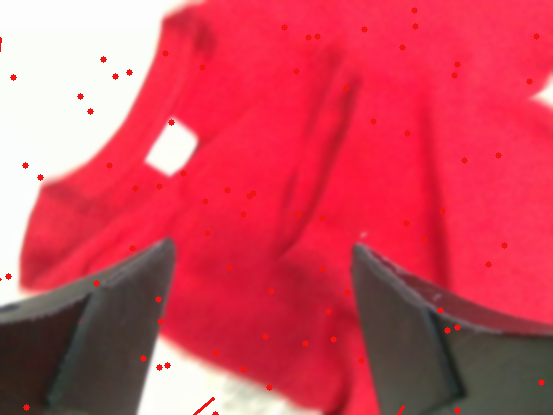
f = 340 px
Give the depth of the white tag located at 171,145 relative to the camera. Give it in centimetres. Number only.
24.0
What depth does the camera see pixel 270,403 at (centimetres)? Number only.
26.0
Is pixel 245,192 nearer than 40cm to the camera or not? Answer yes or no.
Yes
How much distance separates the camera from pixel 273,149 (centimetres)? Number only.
25.3
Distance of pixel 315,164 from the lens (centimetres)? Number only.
26.1
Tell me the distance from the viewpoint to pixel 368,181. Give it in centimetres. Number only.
27.1
